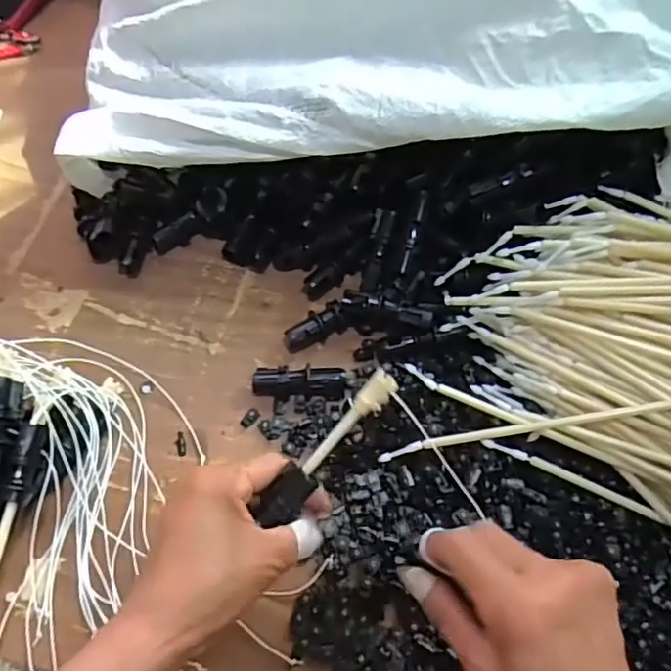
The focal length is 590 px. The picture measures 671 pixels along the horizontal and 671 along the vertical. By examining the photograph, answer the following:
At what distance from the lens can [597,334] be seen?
0.398 m

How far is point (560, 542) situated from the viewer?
0.380 meters

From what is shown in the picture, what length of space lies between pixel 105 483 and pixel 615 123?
16.20 inches

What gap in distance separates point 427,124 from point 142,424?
11.14 inches

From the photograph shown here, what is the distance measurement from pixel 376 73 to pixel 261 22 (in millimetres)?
96

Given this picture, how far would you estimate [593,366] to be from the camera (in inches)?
15.50

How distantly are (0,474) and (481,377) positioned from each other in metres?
0.318

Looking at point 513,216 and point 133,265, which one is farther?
point 133,265

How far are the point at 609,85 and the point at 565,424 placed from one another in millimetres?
223

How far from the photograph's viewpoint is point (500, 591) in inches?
10.39

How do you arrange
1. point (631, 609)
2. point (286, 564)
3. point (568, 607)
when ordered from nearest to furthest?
point (568, 607) → point (286, 564) → point (631, 609)

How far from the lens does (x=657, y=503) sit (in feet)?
1.281

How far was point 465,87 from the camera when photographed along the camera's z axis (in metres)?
0.394

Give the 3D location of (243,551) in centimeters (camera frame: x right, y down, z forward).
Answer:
(-4.5, 10.5, 29.0)

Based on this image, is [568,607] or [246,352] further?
[246,352]

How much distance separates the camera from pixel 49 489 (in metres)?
0.384

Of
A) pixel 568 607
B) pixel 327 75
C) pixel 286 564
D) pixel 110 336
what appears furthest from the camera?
pixel 110 336

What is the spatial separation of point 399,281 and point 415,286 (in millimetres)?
14

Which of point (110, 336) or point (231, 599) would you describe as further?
point (110, 336)

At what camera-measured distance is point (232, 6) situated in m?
0.424

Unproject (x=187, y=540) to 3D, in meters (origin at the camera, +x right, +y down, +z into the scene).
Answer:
(-0.071, 0.098, 0.283)

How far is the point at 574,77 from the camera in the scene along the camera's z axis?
1.264ft

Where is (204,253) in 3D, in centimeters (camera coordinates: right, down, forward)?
(-10.8, -6.7, 49.0)
